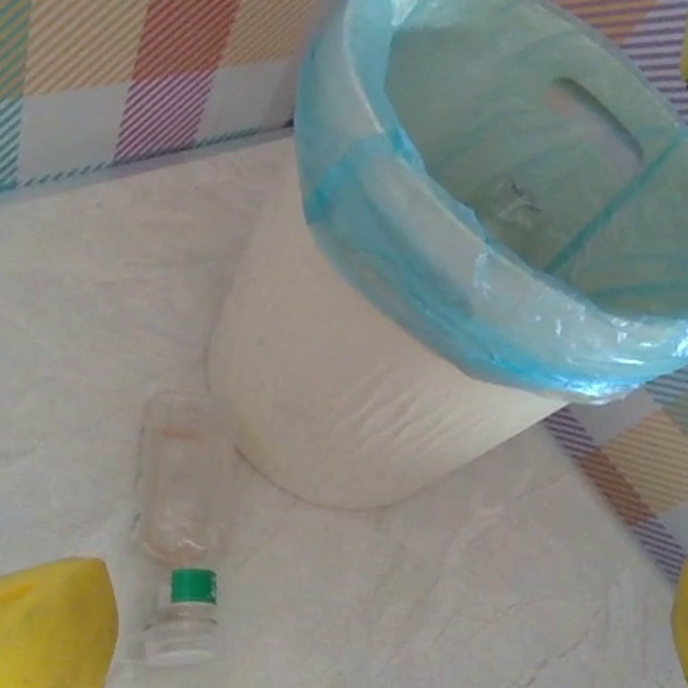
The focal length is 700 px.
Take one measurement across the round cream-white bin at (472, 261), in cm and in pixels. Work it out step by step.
Actual span: about 24.5 cm
Edges: (335, 15), (532, 424)
Apparent span = sqrt((532 - 335)^2 + (424 - 15)^2) = 454 px
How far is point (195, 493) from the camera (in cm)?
44.4
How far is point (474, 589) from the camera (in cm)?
54.7
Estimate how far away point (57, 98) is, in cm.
52.1
